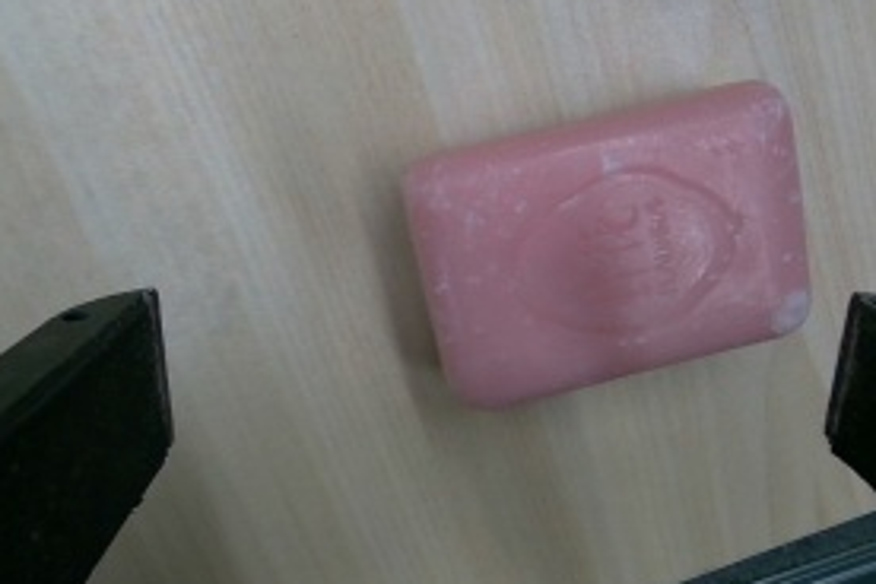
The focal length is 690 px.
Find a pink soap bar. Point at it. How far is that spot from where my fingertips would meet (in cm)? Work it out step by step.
Where the fingertips would meet: pixel (491, 309), depth: about 11.2 cm
Pink soap bar: pixel (607, 230), depth: about 13.0 cm
Ahead = object depth - fingertip depth = 13.0 - 11.2 = 1.8 cm
Right of the fingertips: about 2.3 cm
Down from the fingertips: about -1.4 cm
Straight-line distance = sqrt(ahead^2 + right^2 + down^2) = sqrt(1.8^2 + 2.3^2 + (-1.4)^2) = 3.2 cm
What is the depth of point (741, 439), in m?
0.17
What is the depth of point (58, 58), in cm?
14.4
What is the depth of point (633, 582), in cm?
18.2
